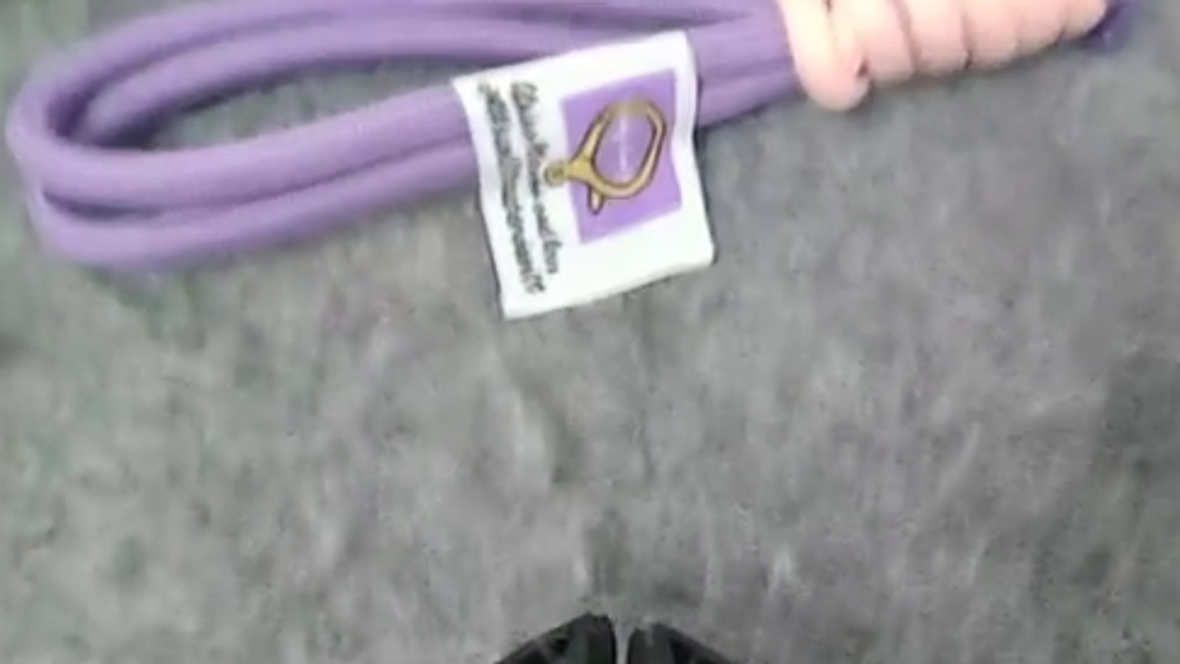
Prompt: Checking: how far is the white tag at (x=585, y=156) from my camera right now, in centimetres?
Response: 14.0 cm

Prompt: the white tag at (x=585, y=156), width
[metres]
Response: 0.028 m

